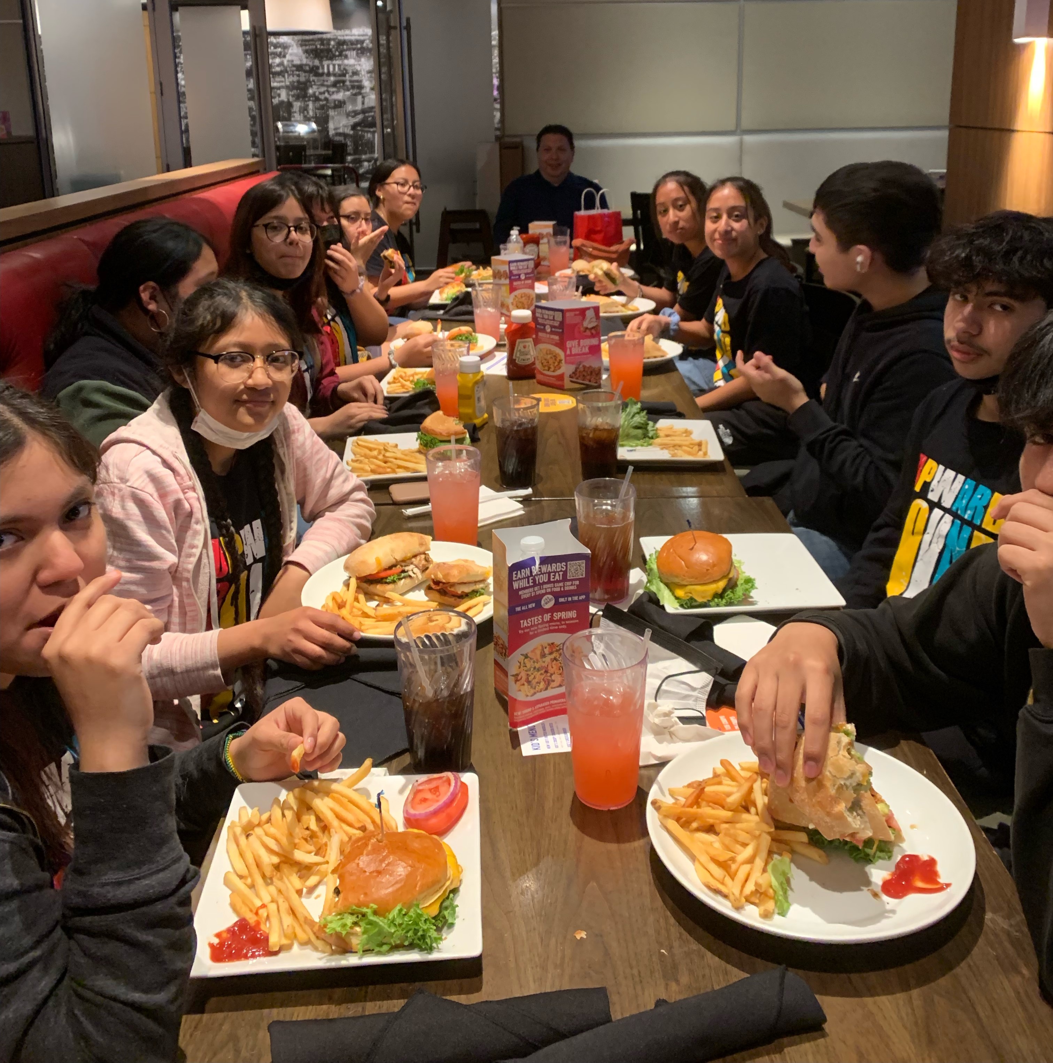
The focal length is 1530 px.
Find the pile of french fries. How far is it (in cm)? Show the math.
Location: (298, 856)
Endpoints: (255, 922), (368, 760)
Size in the image = √((368 - 255)² + (922 - 760)²) = 198 px
Real size ≈ 16.6 cm
Distance from the camera = focal length × real size / size in the image = 1530 × 16.6 / 198 = 128.3 cm
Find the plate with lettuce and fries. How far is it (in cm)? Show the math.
Location: (794, 856)
Endpoints: (647, 814), (972, 872)
Size in the image = √((972 - 647)² + (872 - 814)²) = 330 px
Real size ≈ 27.8 cm
Distance from the camera = focal length × real size / size in the image = 1530 × 27.8 / 330 = 128.9 cm
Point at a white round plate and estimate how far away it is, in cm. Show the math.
Location: (841, 878)
Endpoints: (647, 824), (969, 878)
Size in the image = √((969 - 647)² + (878 - 824)²) = 326 px
Real size ≈ 27.1 cm
Distance from the camera = focal length × real size / size in the image = 1530 × 27.1 / 326 = 127.2 cm
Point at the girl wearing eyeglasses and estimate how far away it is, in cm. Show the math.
Location: (227, 509)
Endpoints: (224, 720), (227, 280)
Size in the image = √((227 - 224)² + (720 - 280)²) = 440 px
Real size ≈ 56.1 cm
Distance from the camera = focal length × real size / size in the image = 1530 × 56.1 / 440 = 195.1 cm
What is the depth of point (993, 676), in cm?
153.3
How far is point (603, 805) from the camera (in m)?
1.367
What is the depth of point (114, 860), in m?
1.165
